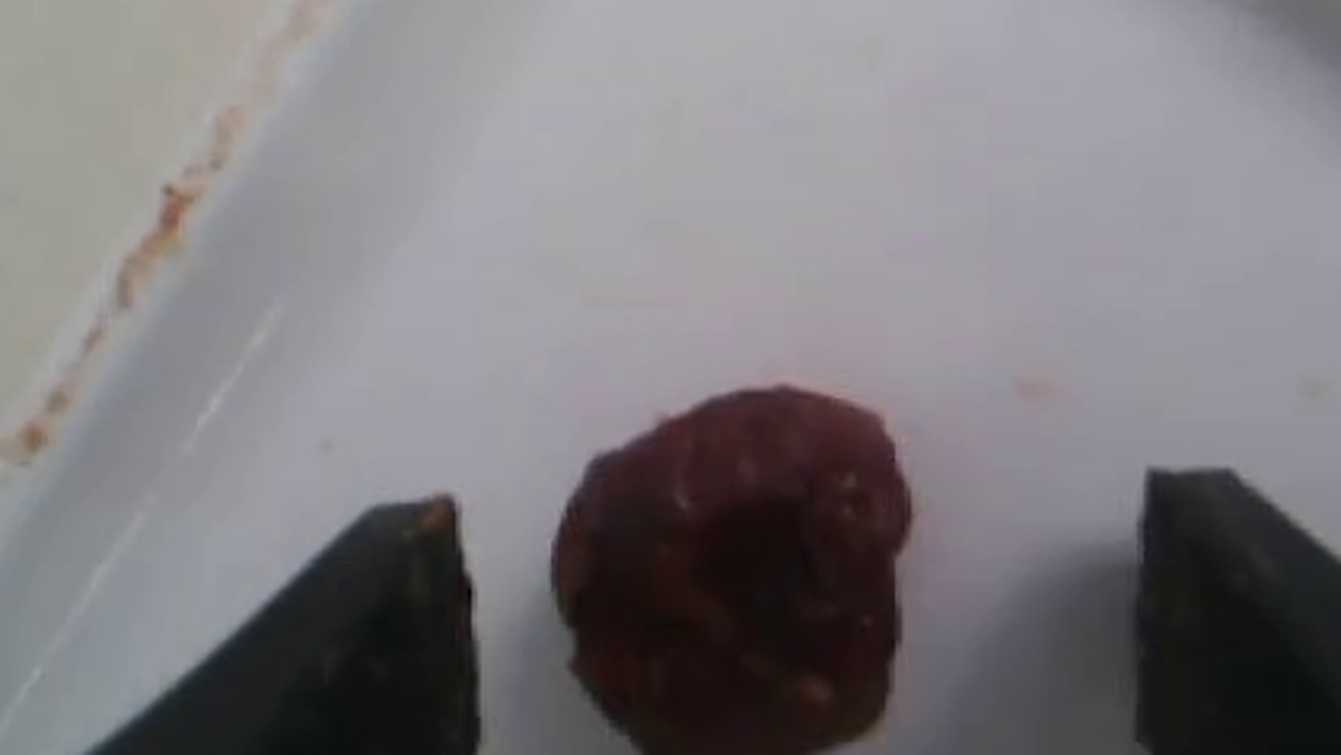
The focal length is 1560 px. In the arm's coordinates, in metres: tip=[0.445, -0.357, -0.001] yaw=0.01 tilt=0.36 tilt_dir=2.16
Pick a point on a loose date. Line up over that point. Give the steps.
Loose date: pixel (731, 587)
Where the gripper would land: (800, 605)
Offset right in the picture ≈ -0.005 m
Offset up in the picture ≈ 0.003 m
Picture right, in the arm's axes = (cos(yaw), sin(yaw)) = (cos(0.01), sin(0.01)) = (1.000, 0.010)
Picture up, in the arm's axes = (-sin(yaw), cos(yaw)) = (-0.010, 1.000)
Move = offset right * picture right + offset up * picture up = -0.005 * (1.000, 0.010) + 0.003 * (-0.010, 1.000) = (-0.005, 0.003) m
Goal = tip + move = (0.445, -0.357) + (-0.005, 0.003) = (0.440, -0.354) m
Length of the move = sqrt((-0.005)^2 + 0.003^2) = 0.006 m
Already lined up (within 0.02 m)? 0.006 < 0.02, so yes
